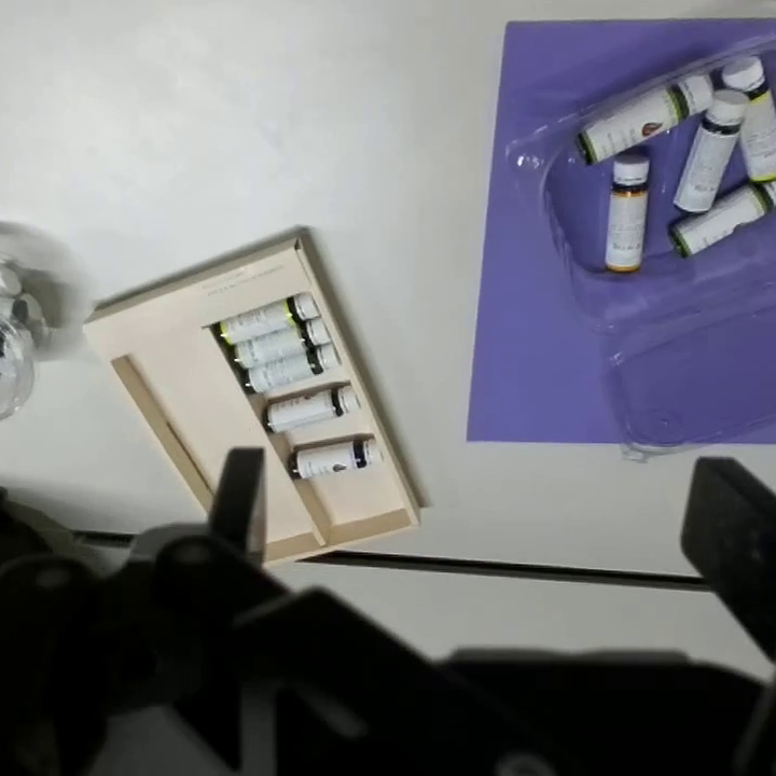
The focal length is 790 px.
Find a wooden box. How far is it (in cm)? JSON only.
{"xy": [205, 399], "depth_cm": 66.3}
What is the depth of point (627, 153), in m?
0.535
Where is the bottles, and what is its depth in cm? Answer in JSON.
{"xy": [710, 161], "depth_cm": 50.5}
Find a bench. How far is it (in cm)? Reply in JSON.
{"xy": [329, 128], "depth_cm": 53.8}
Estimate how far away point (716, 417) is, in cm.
65.2
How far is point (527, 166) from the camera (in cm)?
54.3
